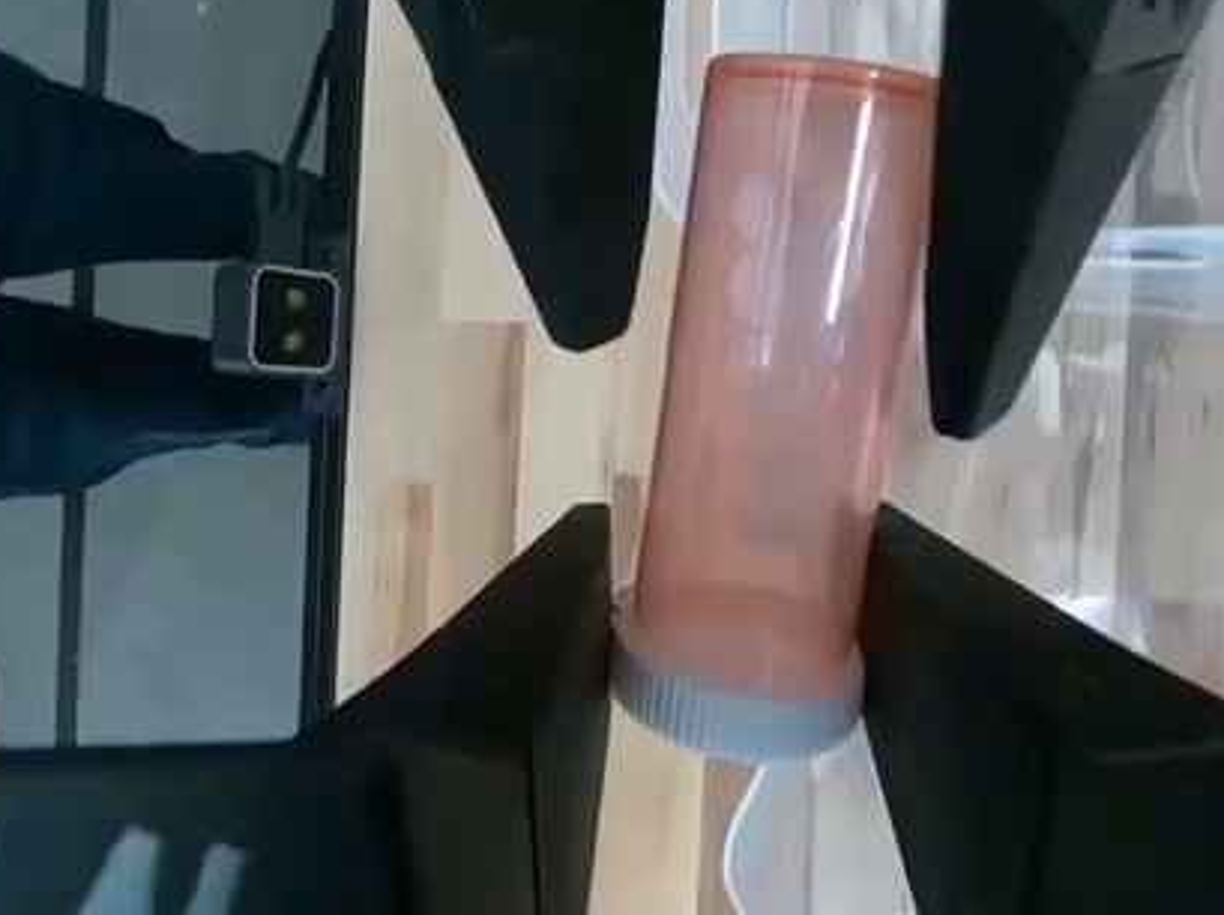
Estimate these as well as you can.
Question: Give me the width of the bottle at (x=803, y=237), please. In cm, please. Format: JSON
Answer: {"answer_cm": 2.1}

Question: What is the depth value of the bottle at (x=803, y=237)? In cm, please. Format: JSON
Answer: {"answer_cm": 8.4}

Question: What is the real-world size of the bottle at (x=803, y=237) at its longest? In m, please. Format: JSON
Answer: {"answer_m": 0.062}

